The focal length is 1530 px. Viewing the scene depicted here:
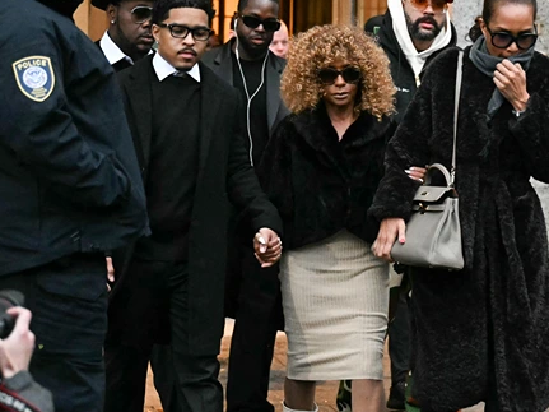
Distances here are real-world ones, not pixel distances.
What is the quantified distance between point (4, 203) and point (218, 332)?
4.57ft

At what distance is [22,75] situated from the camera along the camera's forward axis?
460 centimetres

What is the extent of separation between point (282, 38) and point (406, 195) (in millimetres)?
2871

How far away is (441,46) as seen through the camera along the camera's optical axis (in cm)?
760

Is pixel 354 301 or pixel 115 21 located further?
pixel 115 21

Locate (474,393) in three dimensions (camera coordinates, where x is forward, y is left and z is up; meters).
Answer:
(5.73, -0.76, -0.71)

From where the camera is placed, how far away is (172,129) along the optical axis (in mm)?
5968

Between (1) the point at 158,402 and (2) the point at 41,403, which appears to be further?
(1) the point at 158,402

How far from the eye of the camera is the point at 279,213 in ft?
20.8

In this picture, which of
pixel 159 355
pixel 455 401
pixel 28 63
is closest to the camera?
pixel 28 63

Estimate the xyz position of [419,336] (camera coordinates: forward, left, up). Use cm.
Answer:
(590, -56, -50)

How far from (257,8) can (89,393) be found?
3370mm

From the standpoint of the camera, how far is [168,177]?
5.94 m

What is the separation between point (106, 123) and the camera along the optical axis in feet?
16.0

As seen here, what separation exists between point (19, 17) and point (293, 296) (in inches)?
83.6

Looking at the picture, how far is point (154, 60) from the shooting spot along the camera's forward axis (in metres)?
6.11

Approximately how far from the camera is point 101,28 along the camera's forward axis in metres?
11.1

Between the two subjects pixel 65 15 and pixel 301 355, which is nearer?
pixel 65 15

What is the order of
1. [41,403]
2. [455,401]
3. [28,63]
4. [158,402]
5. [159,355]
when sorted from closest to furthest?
[41,403]
[28,63]
[455,401]
[159,355]
[158,402]

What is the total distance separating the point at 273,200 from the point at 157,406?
235 cm

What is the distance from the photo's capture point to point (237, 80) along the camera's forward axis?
25.4 feet

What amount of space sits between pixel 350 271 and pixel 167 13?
1.29 m

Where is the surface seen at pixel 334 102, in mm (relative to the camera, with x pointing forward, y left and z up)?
(6323, -248, 427)
